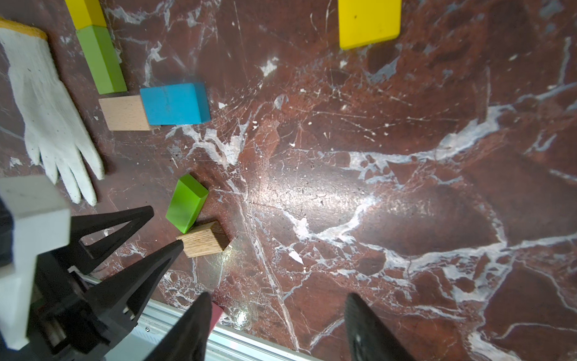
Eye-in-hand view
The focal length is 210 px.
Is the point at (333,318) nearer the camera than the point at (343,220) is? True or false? false
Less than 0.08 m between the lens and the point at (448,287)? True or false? false
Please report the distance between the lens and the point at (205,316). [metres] approx. 0.085 m
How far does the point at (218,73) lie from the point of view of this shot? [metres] approx. 0.165 m
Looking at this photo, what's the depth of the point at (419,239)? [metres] approx. 0.167 m
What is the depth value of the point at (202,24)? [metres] approx. 0.154 m
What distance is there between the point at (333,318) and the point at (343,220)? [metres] approx. 0.118 m
